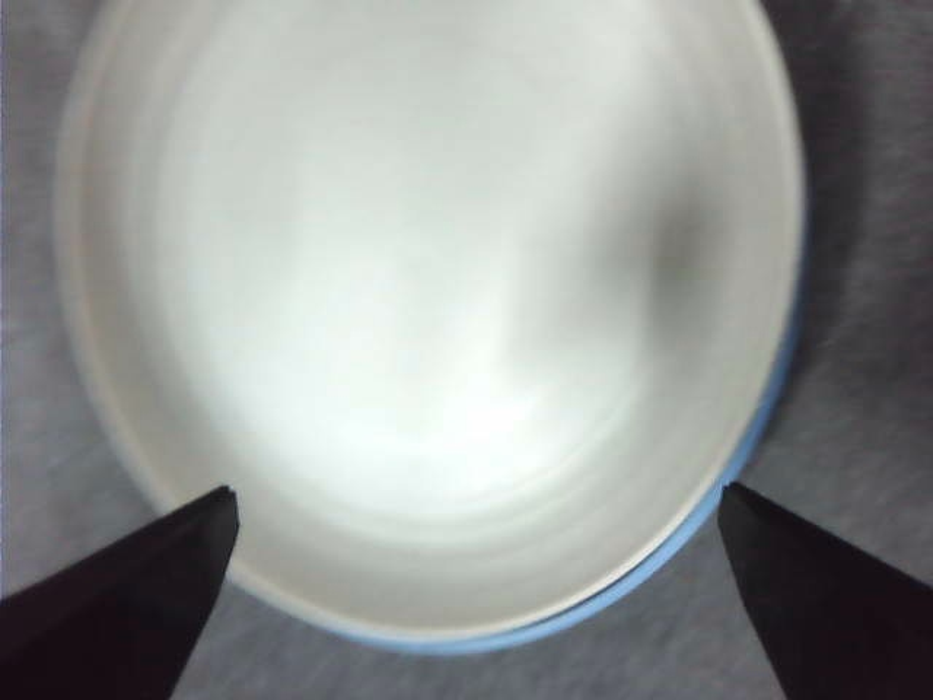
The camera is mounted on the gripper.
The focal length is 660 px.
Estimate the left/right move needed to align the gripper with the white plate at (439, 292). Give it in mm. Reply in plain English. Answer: Maybe 12 mm left.
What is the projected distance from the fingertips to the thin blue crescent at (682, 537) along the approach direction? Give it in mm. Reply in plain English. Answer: Roughly 20 mm ahead of the tips.
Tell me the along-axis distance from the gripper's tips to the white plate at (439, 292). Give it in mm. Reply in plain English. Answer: About 86 mm, forward only.
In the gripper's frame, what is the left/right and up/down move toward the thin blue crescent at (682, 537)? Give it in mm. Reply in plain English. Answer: Shift 46 mm right and 23 mm down.
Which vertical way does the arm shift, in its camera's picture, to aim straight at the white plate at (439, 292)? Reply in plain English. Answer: It's up.
